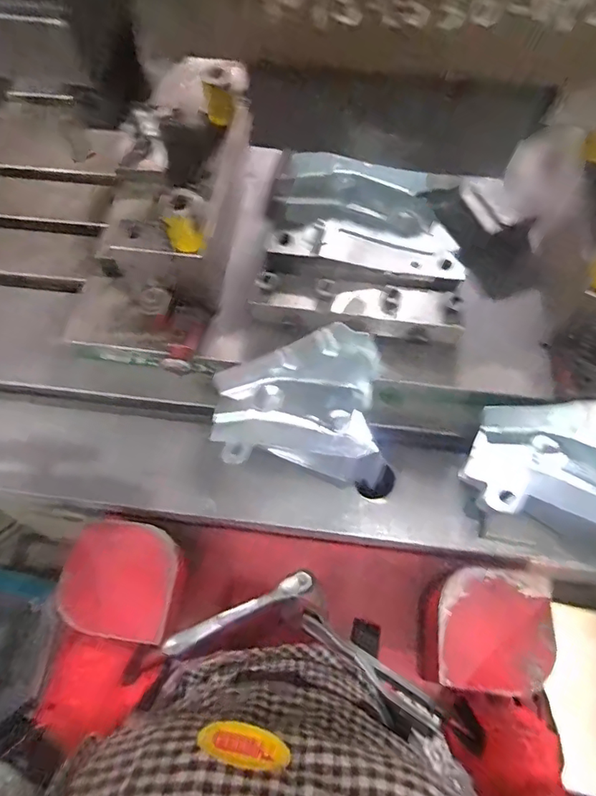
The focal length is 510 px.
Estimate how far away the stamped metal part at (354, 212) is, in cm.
65.4
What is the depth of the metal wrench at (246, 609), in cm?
54.8
